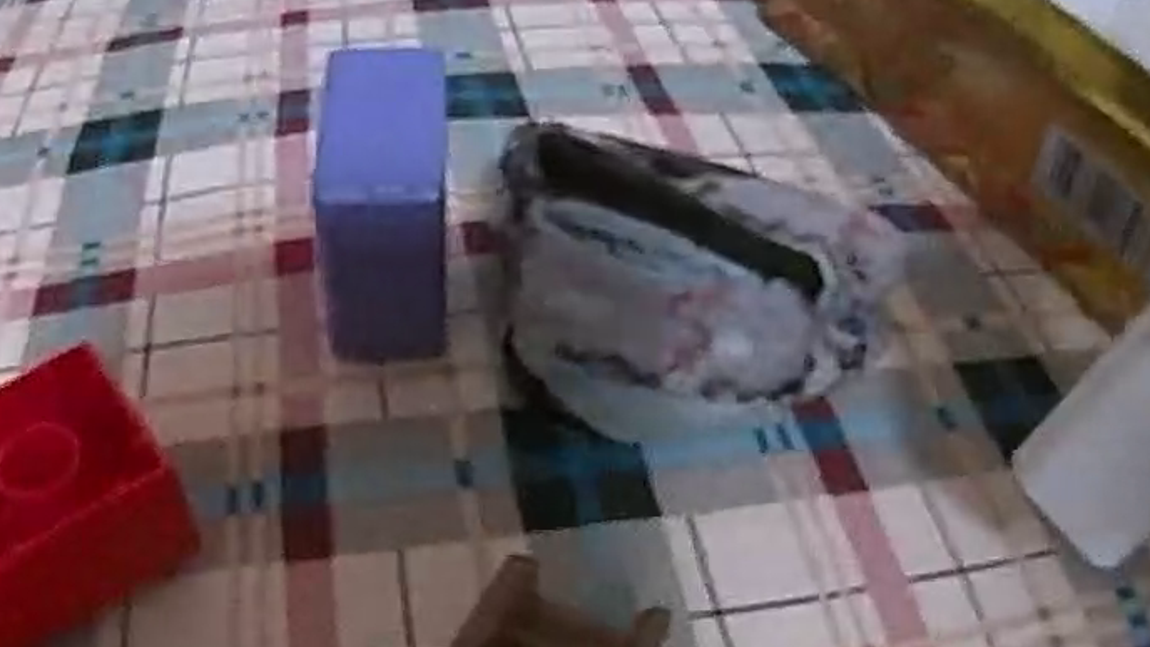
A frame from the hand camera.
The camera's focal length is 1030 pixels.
Operator: To drag a cursor across this photo from the purple block at [381, 198] to the crumpled patterned pouch at [687, 306], which way would you move the mouse, right or left?
Robot: Right.
Operator: Quick one: tapping the crumpled patterned pouch at [687, 306] to move it nearer the purple block at [381, 198]. right or left side, as seen in the image?
Robot: Right.
Operator: If the image is revealed gradually from the bottom up, which of the purple block at [381, 198] or the crumpled patterned pouch at [687, 306] appears first?
Robot: The crumpled patterned pouch.
Operator: Reading the picture as a north-up map, is the purple block at [381, 198] further south than the crumpled patterned pouch at [687, 306]?
Robot: No.
Operator: To slide the tin at [997, 97] to the nearest side edge of the photo, which way should it move, left or right?
Robot: Right.
